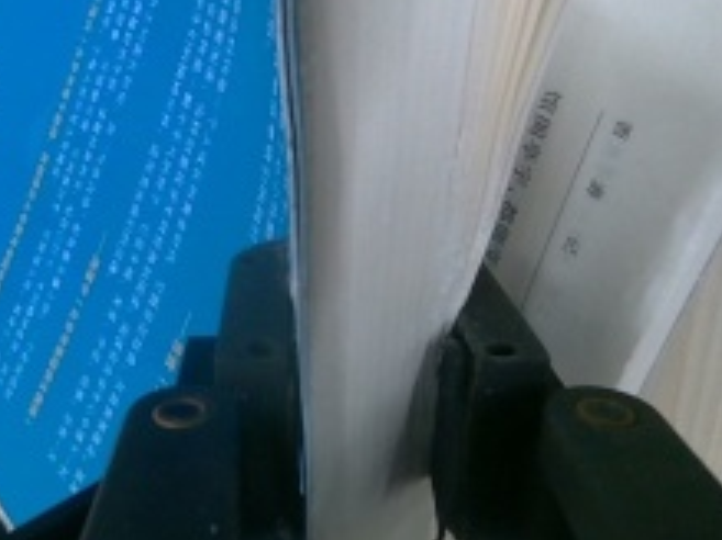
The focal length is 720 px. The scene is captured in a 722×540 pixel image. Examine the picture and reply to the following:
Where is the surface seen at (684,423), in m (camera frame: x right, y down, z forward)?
(0.107, 0.051, 0.253)

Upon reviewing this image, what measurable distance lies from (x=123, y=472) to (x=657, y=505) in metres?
0.046

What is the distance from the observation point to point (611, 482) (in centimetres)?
6.5

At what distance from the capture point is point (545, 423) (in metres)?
0.076

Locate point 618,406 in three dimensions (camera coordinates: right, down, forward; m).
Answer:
(0.027, 0.014, 0.079)

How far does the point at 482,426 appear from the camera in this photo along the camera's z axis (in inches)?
3.24

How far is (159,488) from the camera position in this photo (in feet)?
0.197

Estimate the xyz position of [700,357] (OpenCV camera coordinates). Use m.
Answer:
(0.113, 0.029, 0.254)

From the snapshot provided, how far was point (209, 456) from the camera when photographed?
6.5 cm

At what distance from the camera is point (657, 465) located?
6.8 cm

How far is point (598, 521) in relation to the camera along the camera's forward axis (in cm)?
6.2

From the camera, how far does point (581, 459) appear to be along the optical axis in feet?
0.226

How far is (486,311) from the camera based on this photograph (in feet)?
0.313
